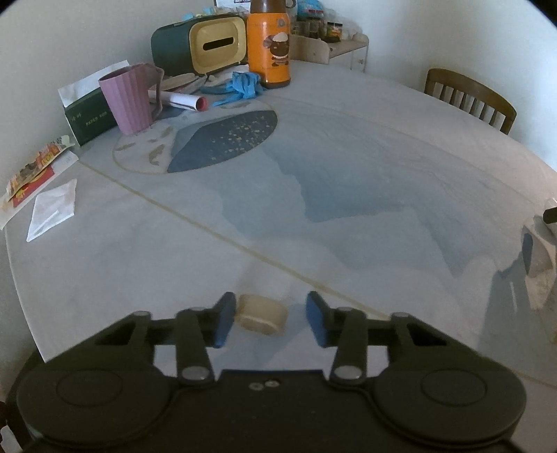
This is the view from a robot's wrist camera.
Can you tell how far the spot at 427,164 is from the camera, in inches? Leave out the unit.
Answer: 11.8
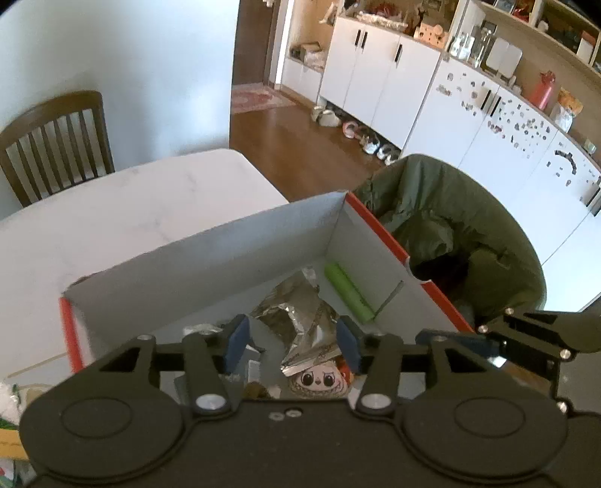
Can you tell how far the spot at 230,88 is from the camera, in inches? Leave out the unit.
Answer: 40.9
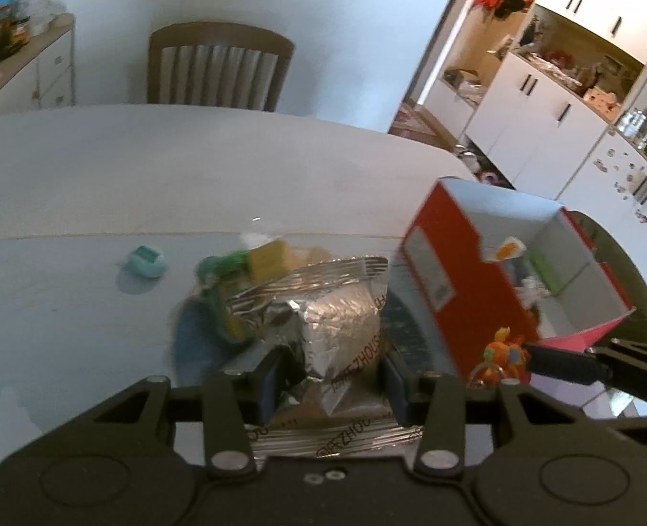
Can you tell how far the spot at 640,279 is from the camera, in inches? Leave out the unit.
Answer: 23.8
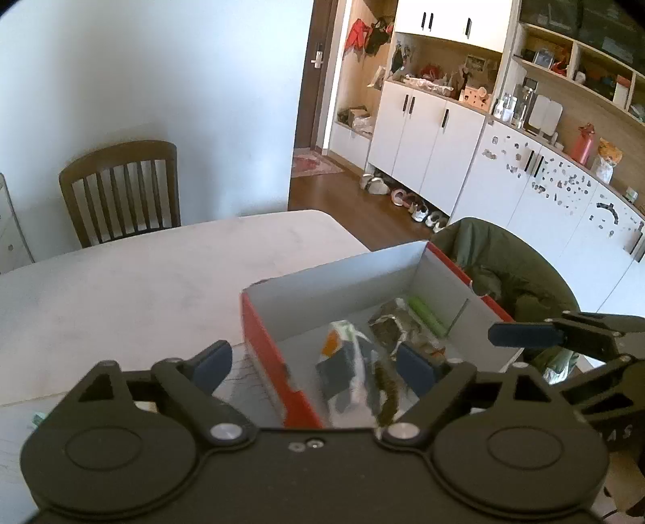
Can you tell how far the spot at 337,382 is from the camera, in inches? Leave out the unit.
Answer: 11.7
